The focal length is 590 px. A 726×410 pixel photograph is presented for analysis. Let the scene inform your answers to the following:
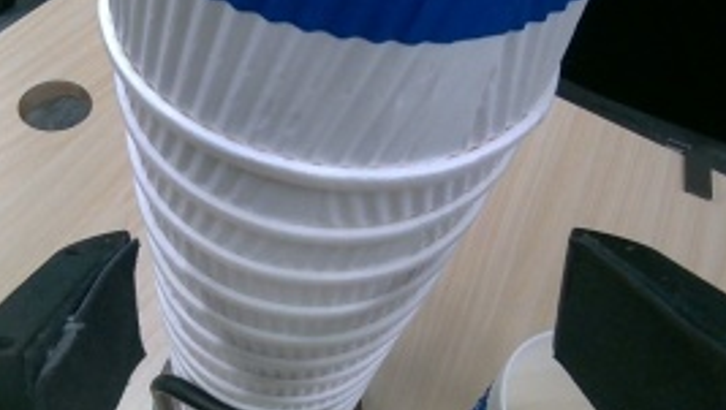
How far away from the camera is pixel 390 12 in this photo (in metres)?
0.073

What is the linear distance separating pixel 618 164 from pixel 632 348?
1.451 feet

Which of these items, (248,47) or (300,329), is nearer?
(248,47)

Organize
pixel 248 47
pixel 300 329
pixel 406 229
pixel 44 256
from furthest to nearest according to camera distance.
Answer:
1. pixel 44 256
2. pixel 300 329
3. pixel 406 229
4. pixel 248 47

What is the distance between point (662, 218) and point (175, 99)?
0.446 metres

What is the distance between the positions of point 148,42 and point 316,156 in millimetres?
30

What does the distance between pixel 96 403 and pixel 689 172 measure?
20.23 inches

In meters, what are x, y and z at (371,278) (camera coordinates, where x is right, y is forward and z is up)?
(0.001, 0.114, -0.014)

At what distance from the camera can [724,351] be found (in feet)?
0.218

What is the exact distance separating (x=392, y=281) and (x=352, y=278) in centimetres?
1.1

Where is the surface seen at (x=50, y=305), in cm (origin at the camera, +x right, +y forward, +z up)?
(-4.0, 7.0, -1.3)

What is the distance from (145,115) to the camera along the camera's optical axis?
9.5cm

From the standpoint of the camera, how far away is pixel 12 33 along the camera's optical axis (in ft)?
1.393

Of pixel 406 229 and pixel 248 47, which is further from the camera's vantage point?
pixel 406 229

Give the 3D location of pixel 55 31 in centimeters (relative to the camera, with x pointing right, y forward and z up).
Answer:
(-23.8, 43.6, 13.5)

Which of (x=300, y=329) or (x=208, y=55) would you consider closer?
(x=208, y=55)

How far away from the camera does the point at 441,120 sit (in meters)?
0.087

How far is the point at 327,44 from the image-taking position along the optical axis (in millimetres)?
76

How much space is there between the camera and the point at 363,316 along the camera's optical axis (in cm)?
12.8

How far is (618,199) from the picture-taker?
461mm

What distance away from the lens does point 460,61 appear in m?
0.080

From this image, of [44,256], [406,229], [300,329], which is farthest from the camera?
[44,256]

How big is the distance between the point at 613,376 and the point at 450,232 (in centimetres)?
4.3
